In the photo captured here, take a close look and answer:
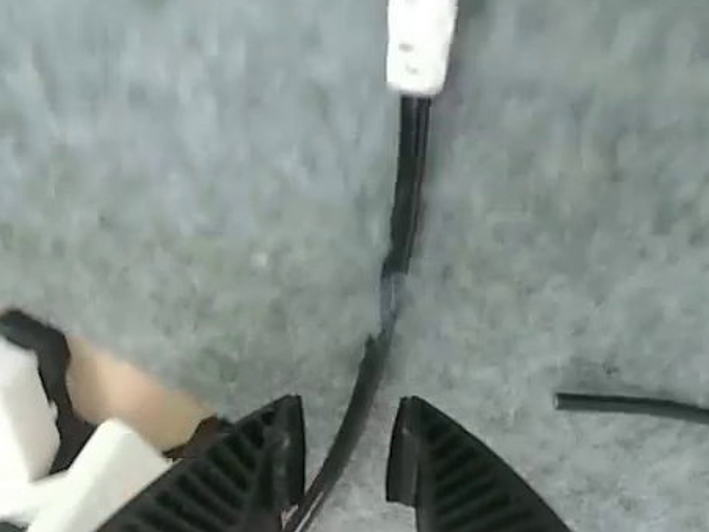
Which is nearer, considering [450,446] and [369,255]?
[450,446]

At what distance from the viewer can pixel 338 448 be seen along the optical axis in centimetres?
16.7

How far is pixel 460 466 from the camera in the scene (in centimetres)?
10.9

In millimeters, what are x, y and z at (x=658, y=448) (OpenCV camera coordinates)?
(69, 41, 161)

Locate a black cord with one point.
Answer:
(399, 198)

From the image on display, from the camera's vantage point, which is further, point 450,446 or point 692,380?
point 692,380

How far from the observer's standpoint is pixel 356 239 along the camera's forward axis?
148mm

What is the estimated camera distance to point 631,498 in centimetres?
16.9

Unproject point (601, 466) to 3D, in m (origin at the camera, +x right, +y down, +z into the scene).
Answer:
(0.058, 0.047, 0.166)

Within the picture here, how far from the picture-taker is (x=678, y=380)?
0.152 metres

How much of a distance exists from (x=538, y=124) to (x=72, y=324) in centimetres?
11.2

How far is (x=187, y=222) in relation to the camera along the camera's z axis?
150mm

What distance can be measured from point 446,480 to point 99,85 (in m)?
0.097

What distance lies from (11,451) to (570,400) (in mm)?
126

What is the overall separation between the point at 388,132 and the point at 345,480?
92 mm

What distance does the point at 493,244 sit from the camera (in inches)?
5.62

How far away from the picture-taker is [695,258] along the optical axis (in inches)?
5.50
